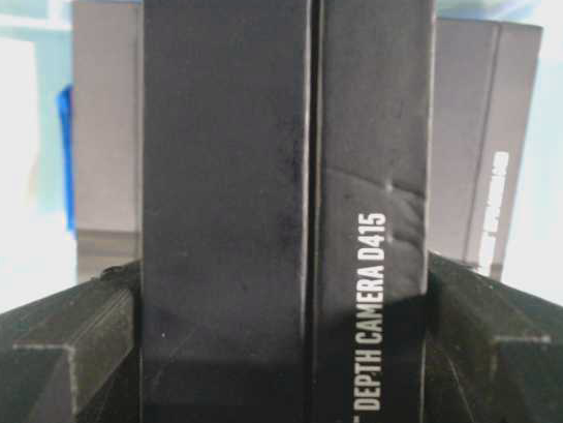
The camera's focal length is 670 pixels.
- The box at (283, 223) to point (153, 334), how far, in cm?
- 3.2 cm.
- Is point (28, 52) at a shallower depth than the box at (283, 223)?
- No.
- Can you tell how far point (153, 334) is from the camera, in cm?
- 12.5 cm.
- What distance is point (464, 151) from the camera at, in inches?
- 12.5 in.
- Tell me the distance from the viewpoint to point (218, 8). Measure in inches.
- 4.7 in.
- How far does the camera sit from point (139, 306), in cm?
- 12.0 cm.
